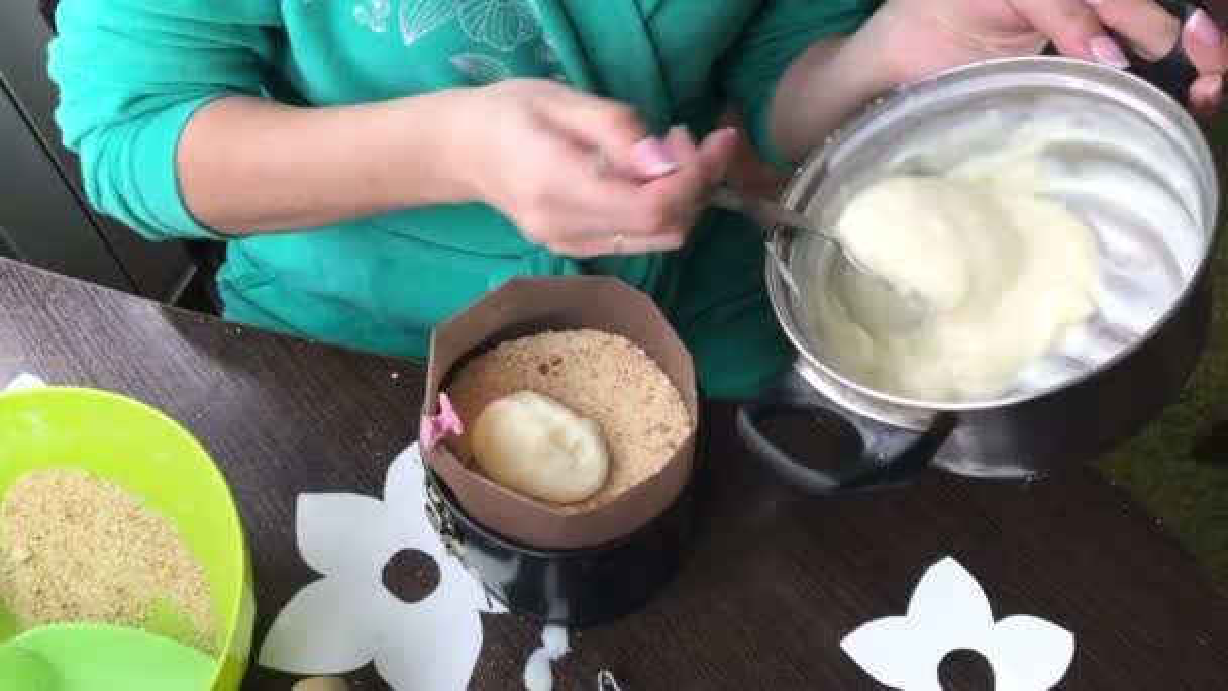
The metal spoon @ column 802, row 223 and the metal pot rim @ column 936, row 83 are 104 millimetres apart.
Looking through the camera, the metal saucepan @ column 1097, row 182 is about 1044 millimetres away.
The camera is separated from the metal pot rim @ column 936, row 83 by 1027 millimetres.
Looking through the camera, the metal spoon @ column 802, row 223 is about 997 millimetres away.
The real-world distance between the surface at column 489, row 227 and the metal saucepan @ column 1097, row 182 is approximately 352 millimetres.
